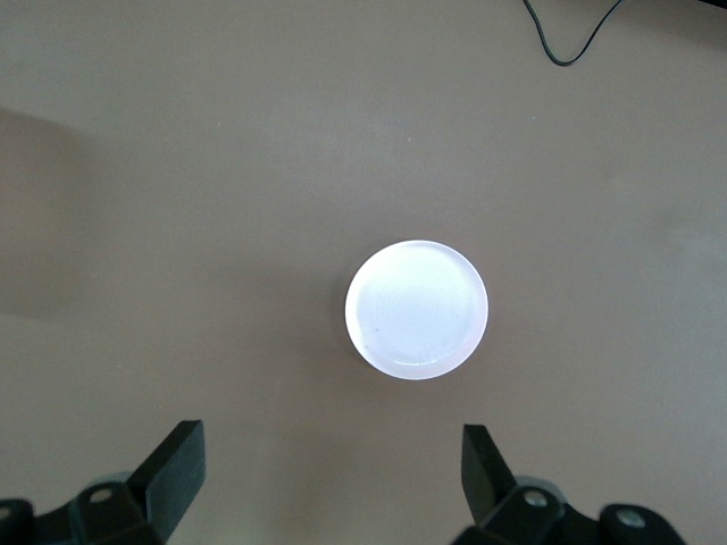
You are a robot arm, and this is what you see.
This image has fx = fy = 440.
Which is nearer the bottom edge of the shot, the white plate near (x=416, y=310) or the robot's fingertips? The robot's fingertips
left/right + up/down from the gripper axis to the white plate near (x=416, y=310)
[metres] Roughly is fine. 0.08 m to the right and 0.04 m down
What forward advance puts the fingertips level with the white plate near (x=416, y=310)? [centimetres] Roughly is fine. Approx. 42 cm
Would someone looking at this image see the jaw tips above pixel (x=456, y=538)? Yes
